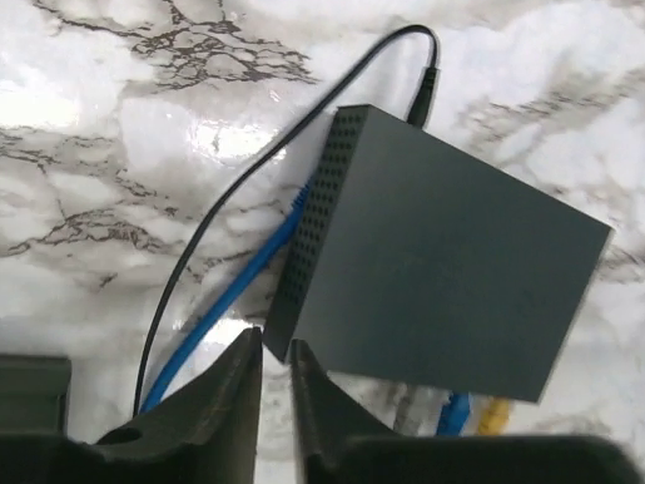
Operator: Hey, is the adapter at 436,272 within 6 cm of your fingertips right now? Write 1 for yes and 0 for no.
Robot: 0
